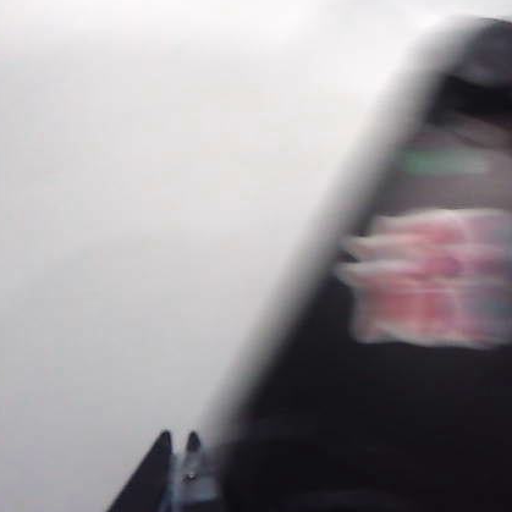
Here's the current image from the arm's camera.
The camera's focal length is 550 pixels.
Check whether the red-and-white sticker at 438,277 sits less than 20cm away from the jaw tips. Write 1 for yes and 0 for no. 1
